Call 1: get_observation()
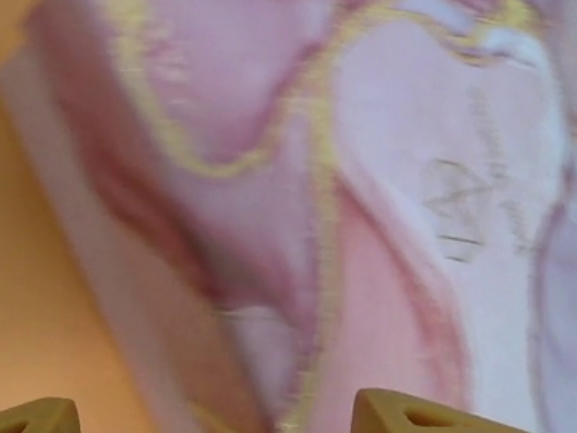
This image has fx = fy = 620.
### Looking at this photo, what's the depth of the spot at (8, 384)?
~0.145m.

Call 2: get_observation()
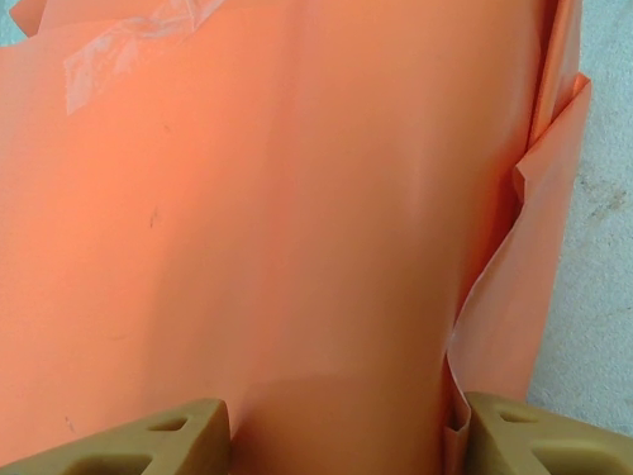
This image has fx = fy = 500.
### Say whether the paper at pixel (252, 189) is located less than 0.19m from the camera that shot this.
Yes.

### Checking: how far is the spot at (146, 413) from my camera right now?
~0.105m.

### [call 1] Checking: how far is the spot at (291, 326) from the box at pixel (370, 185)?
~0.035m.

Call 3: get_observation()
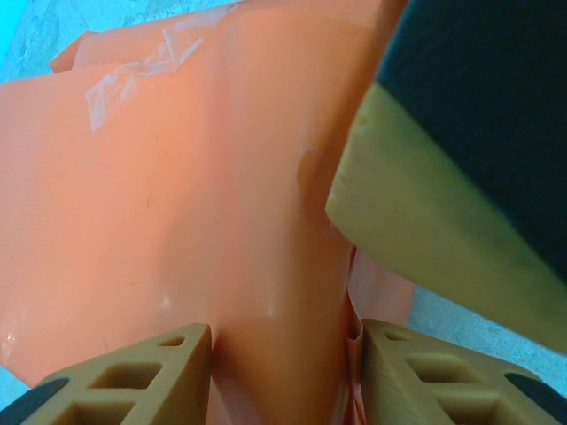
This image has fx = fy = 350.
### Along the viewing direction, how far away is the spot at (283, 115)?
~0.082m.

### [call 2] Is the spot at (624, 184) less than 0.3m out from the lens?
Yes.

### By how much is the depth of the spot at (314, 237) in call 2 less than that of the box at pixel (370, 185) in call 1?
0.048m.

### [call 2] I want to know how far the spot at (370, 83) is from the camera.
~0.079m.

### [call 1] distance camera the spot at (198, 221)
~0.103m.

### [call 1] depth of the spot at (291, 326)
~0.115m.

